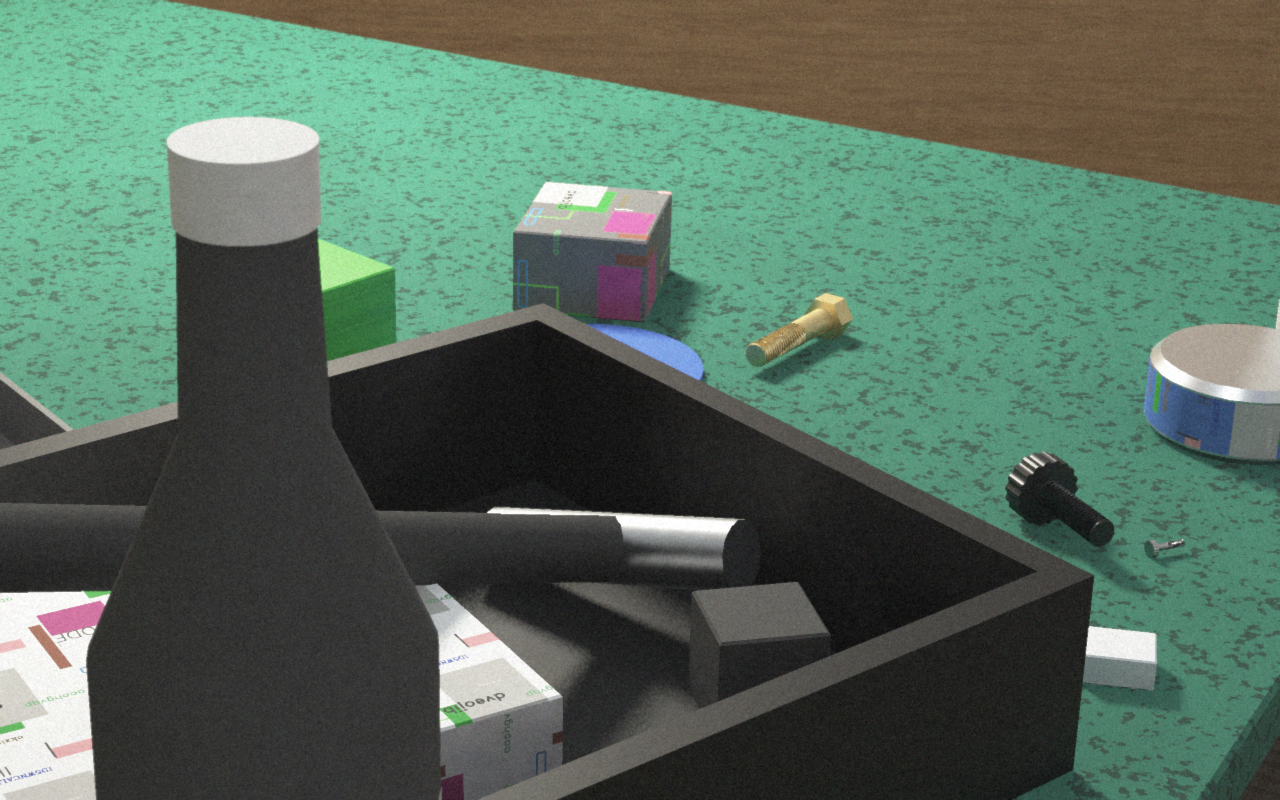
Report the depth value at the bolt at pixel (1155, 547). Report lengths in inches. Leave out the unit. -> 39.3
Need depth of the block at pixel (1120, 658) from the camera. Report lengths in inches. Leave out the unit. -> 35.5
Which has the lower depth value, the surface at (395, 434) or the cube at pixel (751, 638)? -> cube at pixel (751, 638)
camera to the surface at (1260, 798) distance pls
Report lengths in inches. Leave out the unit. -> 86.2
